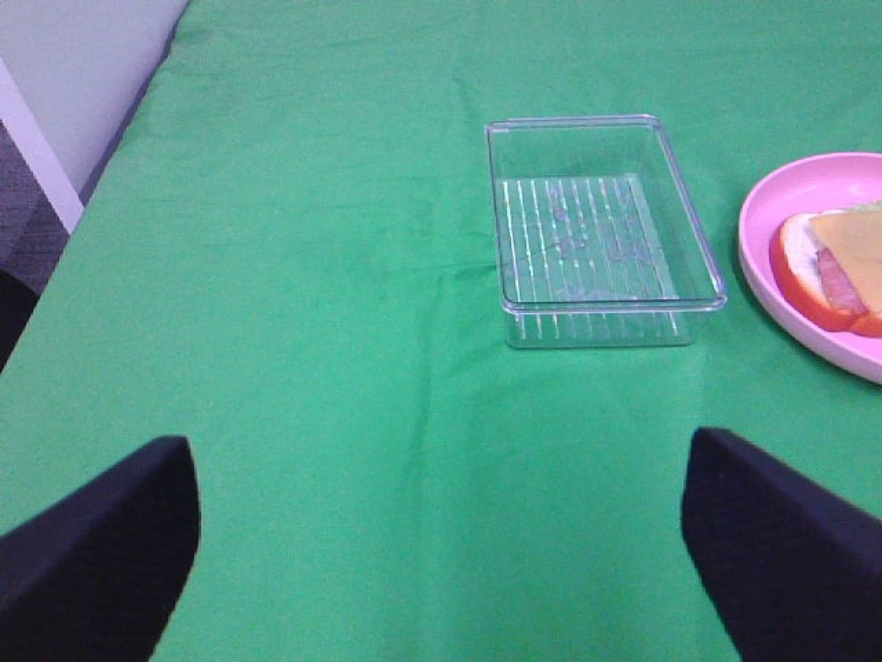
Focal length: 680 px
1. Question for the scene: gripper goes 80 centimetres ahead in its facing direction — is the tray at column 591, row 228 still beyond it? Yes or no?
no
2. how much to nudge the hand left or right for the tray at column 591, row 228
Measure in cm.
12.2 centimetres right
